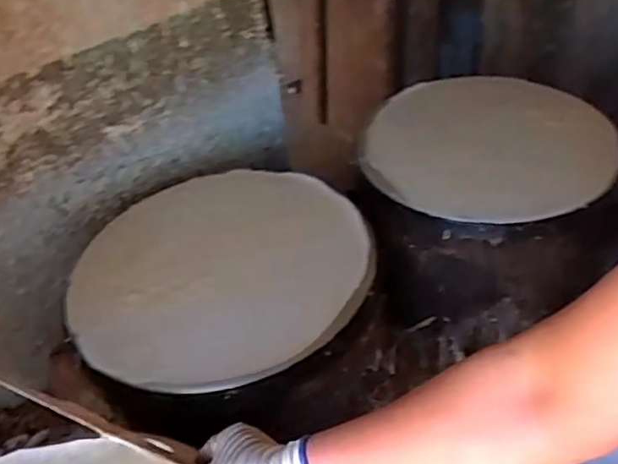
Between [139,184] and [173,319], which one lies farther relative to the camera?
[139,184]

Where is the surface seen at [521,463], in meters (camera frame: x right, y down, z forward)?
(0.131, 0.143, 0.377)

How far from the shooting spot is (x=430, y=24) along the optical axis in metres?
1.93

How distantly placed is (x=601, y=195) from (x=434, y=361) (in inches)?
15.27

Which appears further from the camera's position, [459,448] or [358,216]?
[358,216]

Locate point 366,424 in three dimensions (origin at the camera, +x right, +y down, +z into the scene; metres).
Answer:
(0.041, 0.136, 0.438)

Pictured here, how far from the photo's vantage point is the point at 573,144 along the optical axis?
2.953 ft

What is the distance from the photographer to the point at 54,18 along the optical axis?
838mm

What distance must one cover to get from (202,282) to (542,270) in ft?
1.57

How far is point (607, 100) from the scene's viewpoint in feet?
5.59

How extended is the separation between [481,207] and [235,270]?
33.2 centimetres

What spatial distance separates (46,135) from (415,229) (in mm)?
523

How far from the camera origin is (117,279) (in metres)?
0.80

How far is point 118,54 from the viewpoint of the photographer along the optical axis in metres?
0.90

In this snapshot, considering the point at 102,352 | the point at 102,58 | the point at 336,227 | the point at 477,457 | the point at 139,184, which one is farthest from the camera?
the point at 139,184

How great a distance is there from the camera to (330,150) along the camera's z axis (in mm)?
2319

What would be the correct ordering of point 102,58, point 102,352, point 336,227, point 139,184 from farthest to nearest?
point 139,184 > point 102,58 > point 336,227 > point 102,352

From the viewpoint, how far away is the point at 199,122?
3.403ft

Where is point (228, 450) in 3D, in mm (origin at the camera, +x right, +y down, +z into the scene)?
(-64, 176, 508)

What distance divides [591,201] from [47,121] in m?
0.74

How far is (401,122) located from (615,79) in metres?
0.98

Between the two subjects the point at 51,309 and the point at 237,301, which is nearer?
the point at 237,301

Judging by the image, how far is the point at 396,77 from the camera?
199.1cm
